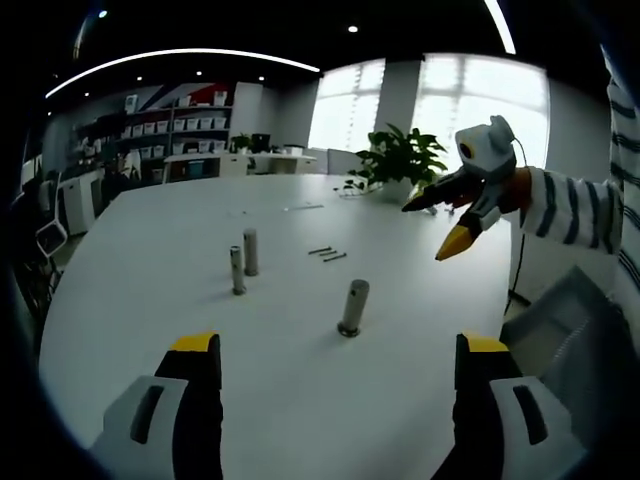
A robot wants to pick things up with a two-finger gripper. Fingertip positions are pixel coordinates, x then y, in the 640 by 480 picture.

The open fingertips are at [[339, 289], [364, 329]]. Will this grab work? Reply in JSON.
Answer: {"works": true}

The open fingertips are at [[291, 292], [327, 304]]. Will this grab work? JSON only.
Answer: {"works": false, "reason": "misses"}

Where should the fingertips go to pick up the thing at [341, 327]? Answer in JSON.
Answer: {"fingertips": [[335, 302], [372, 312]]}

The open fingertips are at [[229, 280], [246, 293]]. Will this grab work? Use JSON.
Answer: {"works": false, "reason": "misses"}

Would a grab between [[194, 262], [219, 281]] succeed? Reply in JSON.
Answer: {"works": false, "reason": "misses"}

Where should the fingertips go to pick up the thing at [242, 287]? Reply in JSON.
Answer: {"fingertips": [[223, 271], [250, 269]]}

